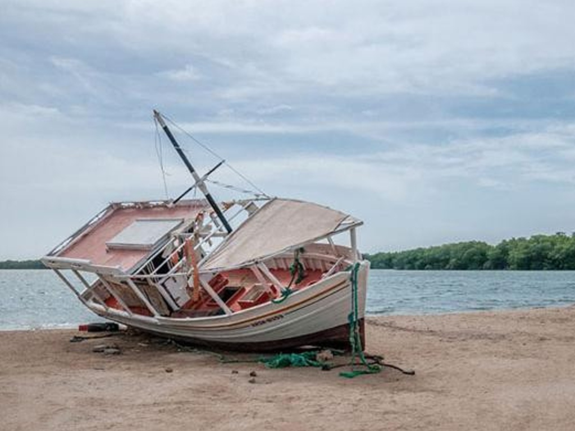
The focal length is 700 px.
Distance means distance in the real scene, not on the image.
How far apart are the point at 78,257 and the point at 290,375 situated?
680cm

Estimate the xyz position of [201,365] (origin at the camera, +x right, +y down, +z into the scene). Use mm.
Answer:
(-1529, 2682, 12414)

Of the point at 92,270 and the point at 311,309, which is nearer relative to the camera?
the point at 311,309

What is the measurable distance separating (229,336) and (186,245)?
2.02 meters

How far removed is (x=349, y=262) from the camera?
13.7 metres

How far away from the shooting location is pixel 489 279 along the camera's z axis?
75250 millimetres

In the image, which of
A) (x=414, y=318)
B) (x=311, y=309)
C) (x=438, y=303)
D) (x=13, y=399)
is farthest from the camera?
(x=438, y=303)

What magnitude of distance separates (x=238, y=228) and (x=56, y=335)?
7.30m

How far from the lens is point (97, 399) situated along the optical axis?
927 centimetres

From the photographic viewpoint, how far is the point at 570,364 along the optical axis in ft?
37.6

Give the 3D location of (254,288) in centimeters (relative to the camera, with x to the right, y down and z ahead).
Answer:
(-71, 154, 1474)

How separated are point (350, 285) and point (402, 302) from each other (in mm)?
26180

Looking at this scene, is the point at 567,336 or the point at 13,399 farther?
the point at 567,336

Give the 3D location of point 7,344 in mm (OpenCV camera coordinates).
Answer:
(-6524, 2997, 16172)

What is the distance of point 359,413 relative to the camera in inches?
323

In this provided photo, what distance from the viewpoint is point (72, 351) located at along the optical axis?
48.4 feet

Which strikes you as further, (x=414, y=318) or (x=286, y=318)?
(x=414, y=318)

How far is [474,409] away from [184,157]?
33.5 feet

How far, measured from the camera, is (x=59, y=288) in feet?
245

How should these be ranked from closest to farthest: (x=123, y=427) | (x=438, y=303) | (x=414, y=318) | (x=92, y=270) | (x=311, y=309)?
(x=123, y=427)
(x=311, y=309)
(x=92, y=270)
(x=414, y=318)
(x=438, y=303)

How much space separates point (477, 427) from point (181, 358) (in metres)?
7.10

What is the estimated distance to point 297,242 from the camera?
1173 cm

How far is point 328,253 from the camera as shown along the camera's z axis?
15.3 metres
